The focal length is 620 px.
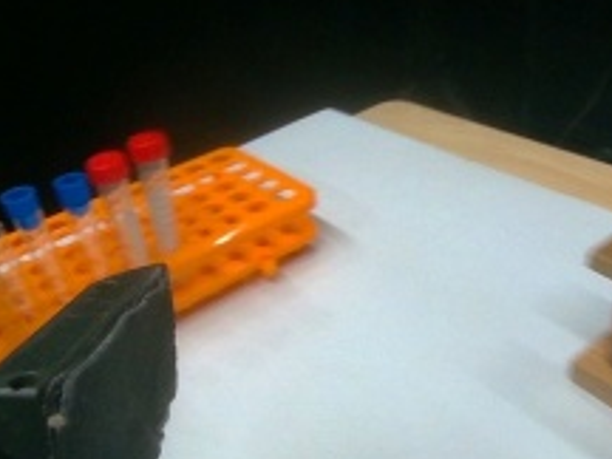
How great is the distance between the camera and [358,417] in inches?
12.61

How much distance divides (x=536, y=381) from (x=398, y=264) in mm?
136

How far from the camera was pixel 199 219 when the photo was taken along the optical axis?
42.6cm

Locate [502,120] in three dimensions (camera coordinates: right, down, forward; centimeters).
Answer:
(53.6, -29.5, 165.8)

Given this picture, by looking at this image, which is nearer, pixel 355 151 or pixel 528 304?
pixel 528 304

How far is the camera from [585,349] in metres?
0.31

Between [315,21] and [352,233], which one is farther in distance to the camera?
[315,21]

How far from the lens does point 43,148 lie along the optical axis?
999 mm

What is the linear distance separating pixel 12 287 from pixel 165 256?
89 millimetres

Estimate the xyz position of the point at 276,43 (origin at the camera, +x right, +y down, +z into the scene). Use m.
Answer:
(-0.060, -0.391, 1.338)

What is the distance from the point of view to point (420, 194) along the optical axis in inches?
19.95

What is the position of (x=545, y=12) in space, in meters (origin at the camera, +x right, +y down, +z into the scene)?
(0.574, -0.517, 1.464)

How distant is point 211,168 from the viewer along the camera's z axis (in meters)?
0.49

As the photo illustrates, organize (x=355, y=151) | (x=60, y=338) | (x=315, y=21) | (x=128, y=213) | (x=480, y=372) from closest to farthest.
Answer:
1. (x=60, y=338)
2. (x=480, y=372)
3. (x=128, y=213)
4. (x=355, y=151)
5. (x=315, y=21)

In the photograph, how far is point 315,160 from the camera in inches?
23.01

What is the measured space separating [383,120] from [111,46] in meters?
0.57

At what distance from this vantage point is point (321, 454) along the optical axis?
304 millimetres

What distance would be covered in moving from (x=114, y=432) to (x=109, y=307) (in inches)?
0.62

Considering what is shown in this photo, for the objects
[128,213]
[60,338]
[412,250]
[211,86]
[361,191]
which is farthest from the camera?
[211,86]

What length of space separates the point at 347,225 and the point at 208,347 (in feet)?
0.50

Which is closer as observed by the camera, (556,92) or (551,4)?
(551,4)

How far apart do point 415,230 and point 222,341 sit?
0.554 feet

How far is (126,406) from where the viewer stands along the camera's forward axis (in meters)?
0.08
